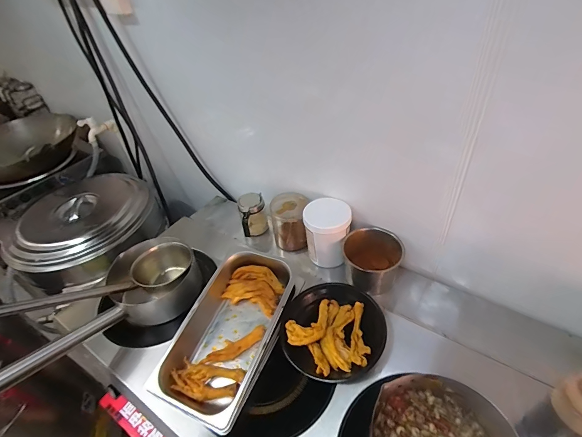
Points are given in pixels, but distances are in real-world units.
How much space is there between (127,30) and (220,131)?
505mm

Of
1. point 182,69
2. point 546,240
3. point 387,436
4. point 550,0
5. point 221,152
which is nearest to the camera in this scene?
point 387,436

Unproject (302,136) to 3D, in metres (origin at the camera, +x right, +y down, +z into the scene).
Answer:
(0.049, -0.367, 1.454)

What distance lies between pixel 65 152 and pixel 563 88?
1.800m

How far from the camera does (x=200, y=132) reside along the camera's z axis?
130.0 cm

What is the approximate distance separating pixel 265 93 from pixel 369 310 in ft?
3.323

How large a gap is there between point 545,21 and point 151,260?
1236 mm

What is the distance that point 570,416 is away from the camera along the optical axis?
436 millimetres

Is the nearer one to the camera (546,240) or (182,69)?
(546,240)

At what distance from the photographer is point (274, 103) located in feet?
4.459

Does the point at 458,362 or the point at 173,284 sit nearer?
the point at 173,284

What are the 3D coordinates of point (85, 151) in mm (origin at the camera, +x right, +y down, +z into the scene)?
(-938, -307, 1480)

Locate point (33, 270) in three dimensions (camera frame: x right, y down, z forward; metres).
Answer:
(-0.731, 0.147, 0.918)

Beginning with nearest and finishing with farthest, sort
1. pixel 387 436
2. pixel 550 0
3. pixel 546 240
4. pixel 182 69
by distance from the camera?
pixel 387 436
pixel 550 0
pixel 546 240
pixel 182 69

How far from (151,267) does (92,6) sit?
2.523ft

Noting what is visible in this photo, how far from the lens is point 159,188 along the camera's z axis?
1.336 m

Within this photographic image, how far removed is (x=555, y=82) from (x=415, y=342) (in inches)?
32.89

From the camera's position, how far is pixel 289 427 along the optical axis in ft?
1.854

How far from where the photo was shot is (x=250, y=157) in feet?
4.759

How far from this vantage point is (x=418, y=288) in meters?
0.817

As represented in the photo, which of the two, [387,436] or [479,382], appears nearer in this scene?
[387,436]

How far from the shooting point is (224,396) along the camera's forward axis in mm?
592

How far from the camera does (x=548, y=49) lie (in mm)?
894
